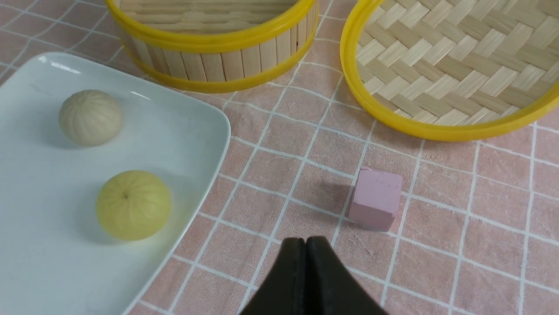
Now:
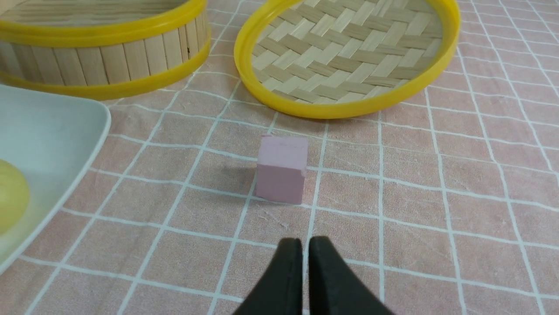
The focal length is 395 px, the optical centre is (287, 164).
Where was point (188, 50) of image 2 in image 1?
[296, 43]
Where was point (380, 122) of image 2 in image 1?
[479, 142]
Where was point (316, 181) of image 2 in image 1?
[404, 208]
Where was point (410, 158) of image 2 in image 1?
[501, 193]
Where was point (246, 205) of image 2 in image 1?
[338, 226]
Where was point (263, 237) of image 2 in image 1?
[351, 261]
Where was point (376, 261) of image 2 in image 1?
[447, 301]
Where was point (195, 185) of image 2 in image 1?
[296, 199]
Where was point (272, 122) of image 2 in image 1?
[369, 133]
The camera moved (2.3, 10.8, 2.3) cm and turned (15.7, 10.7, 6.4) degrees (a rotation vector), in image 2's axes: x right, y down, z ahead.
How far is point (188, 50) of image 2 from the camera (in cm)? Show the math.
Match in image 1: (296, 43)
Lens distortion: small
Corrected for the turn = (296, 43) rotated by (-15.7, -10.7, -6.4) degrees = (215, 158)
Parallax in y = 158 - 50 = 108 px
Pixels from centre = 158 - 164 = -6 px
Depth = (focal length · move down - pixels from centre · move ahead) / parallax = (395 · 10.8 - (-6) · 2.3) / 108 = (4266 - (-13.8)) / 108 = 4279.8 / 108 = 39.6 cm
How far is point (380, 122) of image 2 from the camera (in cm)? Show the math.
Match in image 1: (479, 142)
Lens distortion: small
Corrected for the turn = (479, 142) rotated by (-15.7, -10.7, -6.4) degrees = (399, 233)
Parallax in y = 233 - 122 = 111 px
Pixels from centre = 233 - 164 = 69 px
Depth = (focal length · move down - pixels from centre · move ahead) / parallax = (395 · 10.8 - 69 · 2.3) / 111 = (4266 - 158.7) / 111 = 4107.3 / 111 = 37.0 cm
